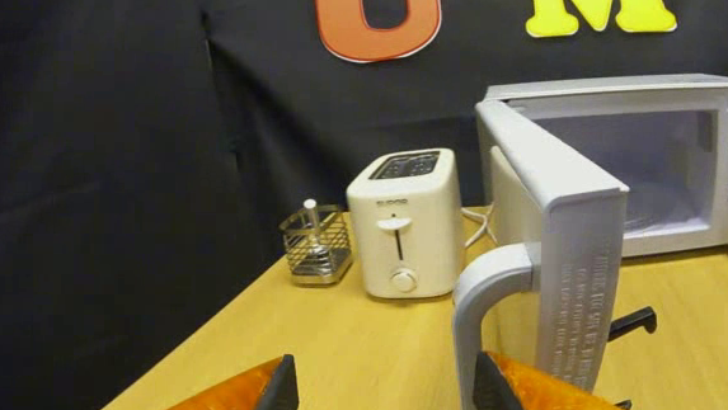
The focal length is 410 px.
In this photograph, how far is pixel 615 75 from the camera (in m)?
0.716

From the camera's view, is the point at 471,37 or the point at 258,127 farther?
the point at 258,127

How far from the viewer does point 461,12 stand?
76.0cm

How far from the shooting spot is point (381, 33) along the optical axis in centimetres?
80.5

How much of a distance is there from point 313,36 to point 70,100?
1.802 ft

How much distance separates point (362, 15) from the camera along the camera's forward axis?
31.50 inches

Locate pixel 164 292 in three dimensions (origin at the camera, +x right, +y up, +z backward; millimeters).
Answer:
(-448, -224, -815)

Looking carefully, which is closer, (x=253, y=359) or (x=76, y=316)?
(x=253, y=359)

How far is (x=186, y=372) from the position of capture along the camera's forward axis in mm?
410

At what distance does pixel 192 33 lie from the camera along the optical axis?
0.812 metres

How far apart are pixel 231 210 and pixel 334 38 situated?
50.6cm

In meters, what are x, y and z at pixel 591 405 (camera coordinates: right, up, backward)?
(0.067, -0.070, -0.095)

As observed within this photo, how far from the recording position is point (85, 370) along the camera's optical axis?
2.178ft

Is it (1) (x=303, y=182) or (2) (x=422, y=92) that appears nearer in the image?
(2) (x=422, y=92)

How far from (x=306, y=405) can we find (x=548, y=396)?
0.303 metres

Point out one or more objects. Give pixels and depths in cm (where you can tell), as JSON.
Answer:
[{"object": "white microwave", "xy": [704, 158], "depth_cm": 40.2}, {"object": "white toaster", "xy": [405, 224], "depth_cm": 45.5}, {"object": "small wire basket", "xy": [318, 244]}]

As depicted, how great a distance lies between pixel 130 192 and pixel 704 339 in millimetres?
968

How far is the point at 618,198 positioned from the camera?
11.6 centimetres
